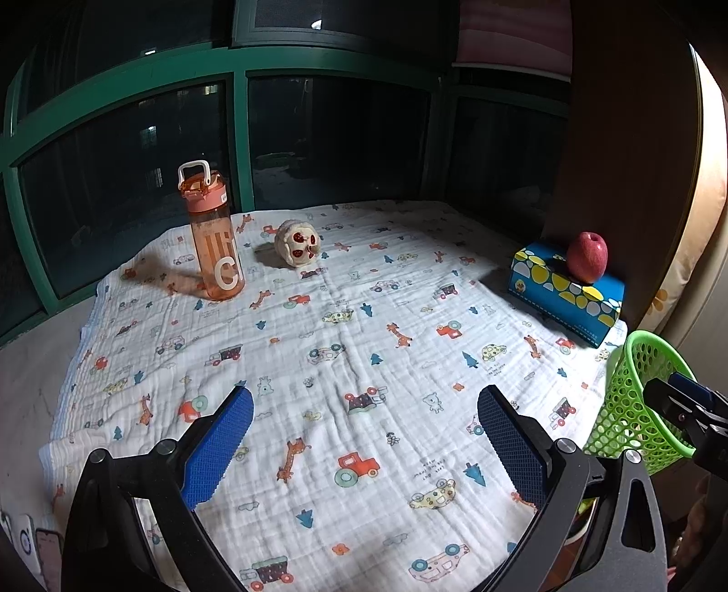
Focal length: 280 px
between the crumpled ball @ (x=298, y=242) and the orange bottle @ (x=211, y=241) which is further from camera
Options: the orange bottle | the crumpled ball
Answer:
the crumpled ball
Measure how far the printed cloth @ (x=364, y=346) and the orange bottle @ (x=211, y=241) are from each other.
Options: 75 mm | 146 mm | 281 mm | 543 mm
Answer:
281 mm
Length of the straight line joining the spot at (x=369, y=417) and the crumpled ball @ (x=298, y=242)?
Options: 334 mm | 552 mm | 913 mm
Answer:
334 mm
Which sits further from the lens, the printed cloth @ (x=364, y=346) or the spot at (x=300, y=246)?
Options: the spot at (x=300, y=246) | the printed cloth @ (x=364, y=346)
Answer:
the spot at (x=300, y=246)
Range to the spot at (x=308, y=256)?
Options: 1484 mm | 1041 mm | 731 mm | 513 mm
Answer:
513 mm
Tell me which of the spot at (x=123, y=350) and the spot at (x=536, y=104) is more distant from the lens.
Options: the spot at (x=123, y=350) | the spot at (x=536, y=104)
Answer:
the spot at (x=536, y=104)
